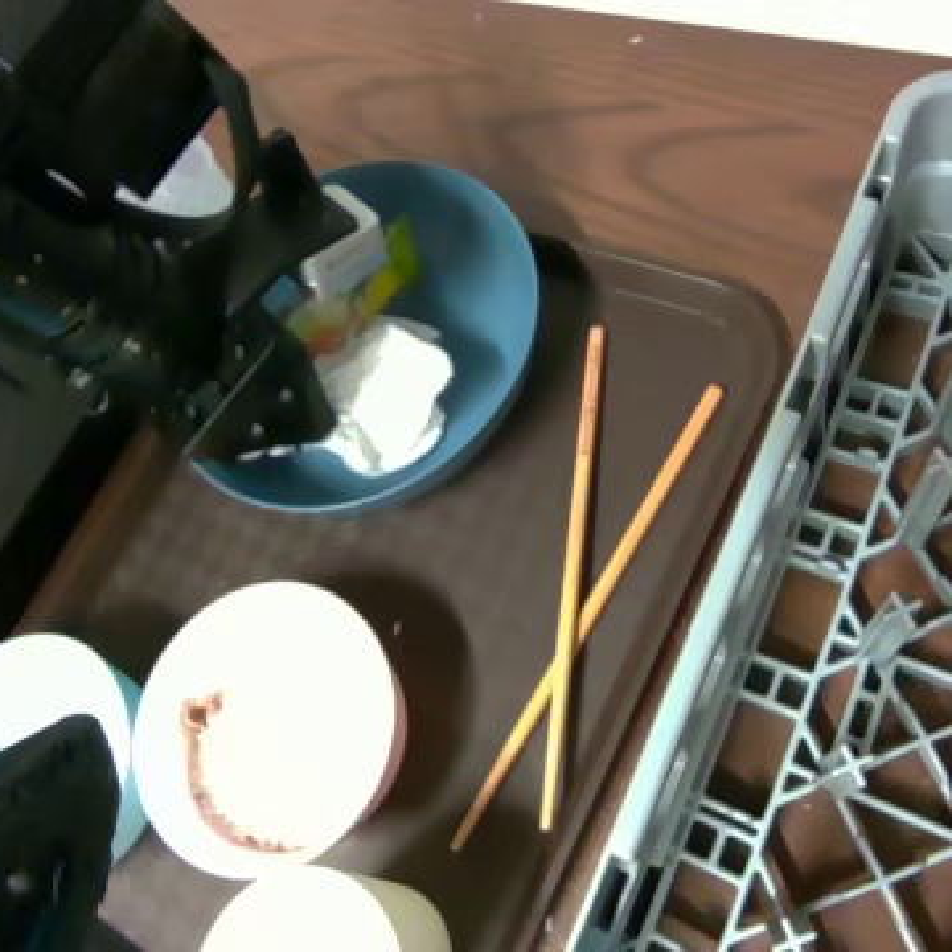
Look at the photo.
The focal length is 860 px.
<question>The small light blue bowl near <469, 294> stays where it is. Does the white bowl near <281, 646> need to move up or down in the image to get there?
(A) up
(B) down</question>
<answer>A</answer>
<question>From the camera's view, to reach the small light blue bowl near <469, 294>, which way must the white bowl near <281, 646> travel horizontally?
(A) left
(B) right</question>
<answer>B</answer>
